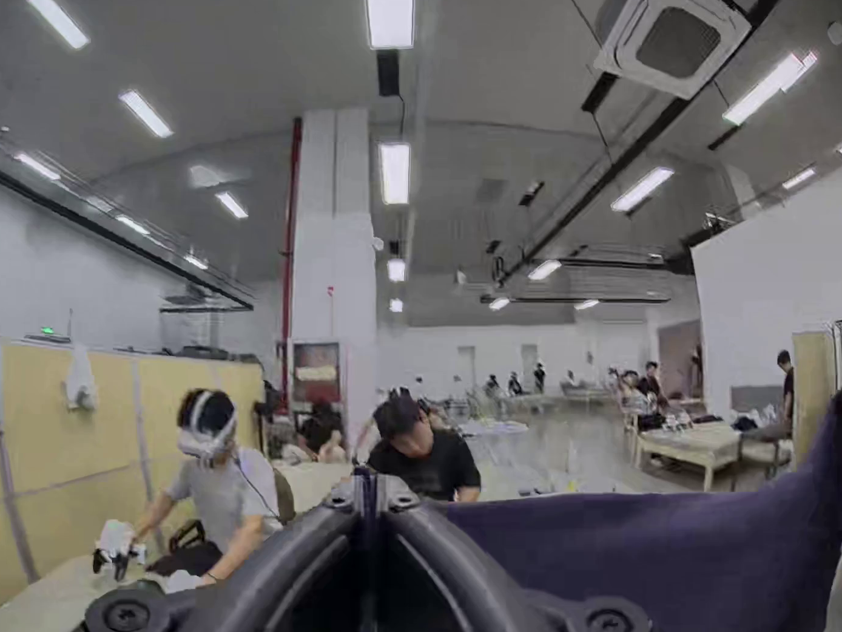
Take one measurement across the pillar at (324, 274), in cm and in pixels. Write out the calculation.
Real span ≈ 106.0 cm
Edges: (294, 273), (376, 276)
Span in pixels = √((376 − 294)² + (276 − 273)²) = 82 px
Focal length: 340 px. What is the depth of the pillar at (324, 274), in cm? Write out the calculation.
Distance = focal length × real span / span in pixels = 340 × 106.0 / 82 = 439.5 cm
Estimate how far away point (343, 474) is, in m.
2.608
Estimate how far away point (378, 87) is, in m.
4.169
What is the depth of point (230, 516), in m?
1.221
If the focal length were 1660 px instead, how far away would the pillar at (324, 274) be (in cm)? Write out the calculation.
Distance = focal length × real span / span in pixels = 1660 × 106.0 / 82 = 2145.9 cm
